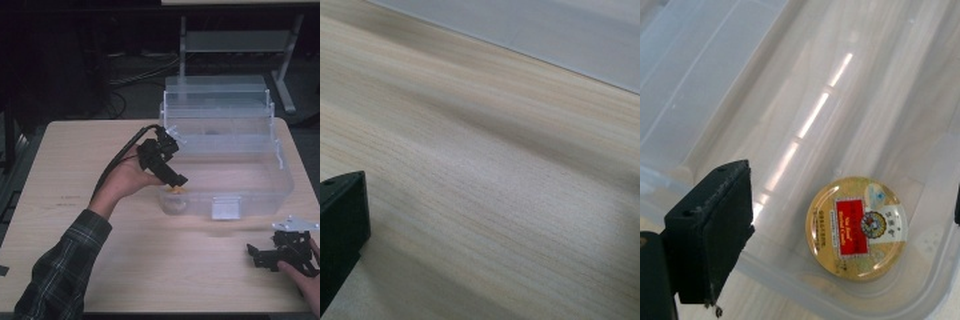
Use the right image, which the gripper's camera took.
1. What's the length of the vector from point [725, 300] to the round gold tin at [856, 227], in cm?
11.3 centimeters or so.
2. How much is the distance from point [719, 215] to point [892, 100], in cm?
Roughly 21.0 centimeters.
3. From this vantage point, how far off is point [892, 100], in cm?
24.7 centimeters or so.
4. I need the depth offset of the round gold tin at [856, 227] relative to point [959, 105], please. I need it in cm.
Roughly -4.2 centimeters.
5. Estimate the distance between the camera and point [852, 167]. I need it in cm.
Around 23.6 centimeters.
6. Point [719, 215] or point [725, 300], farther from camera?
The farther one is point [725, 300].
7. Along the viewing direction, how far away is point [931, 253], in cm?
Somewhere near 20.7 centimeters.
